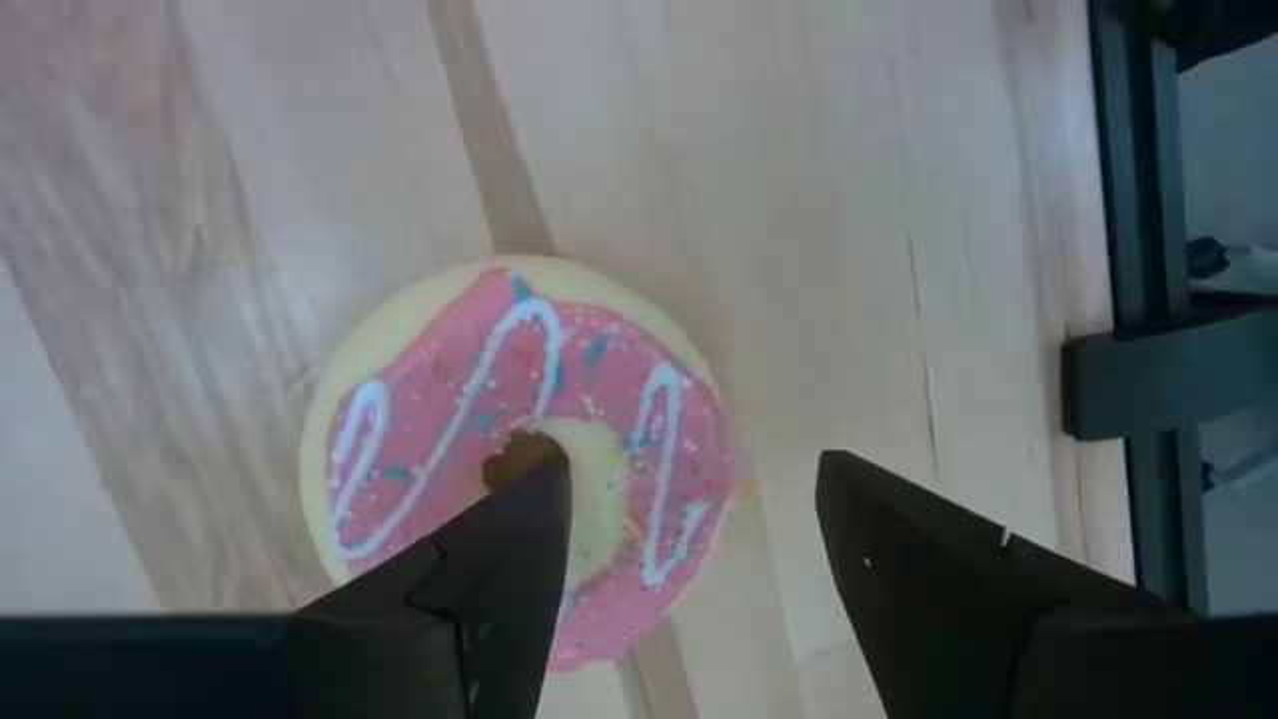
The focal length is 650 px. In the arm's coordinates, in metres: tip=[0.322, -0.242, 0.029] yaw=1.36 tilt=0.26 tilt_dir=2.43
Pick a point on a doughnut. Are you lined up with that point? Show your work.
Doughnut: at (516, 346)
Where the gripper would land: (697, 471)
Error right in the picture ≈ -0.031 m
Error up in the picture ≈ 0.023 m
Picture right, in the arm's axes = (cos(yaw), sin(yaw)) = (cos(1.36), sin(1.36)) = (0.209, 0.978)
Picture up, in the arm's axes = (-sin(yaw), cos(yaw)) = (-0.978, 0.209)
Move = error right × picture right + error up × picture up = -0.031 × (0.209, 0.978) + 0.023 × (-0.978, 0.209) = (-0.029, -0.026) m
Goal = tip + move = (0.322, -0.242) + (-0.029, -0.026) = (0.293, -0.268) m
Length of the move = √((-0.029)² + (-0.026)²) = 0.039 m
Lined up (within 0.02 m)? 0.039 ≥ 0.02, so no
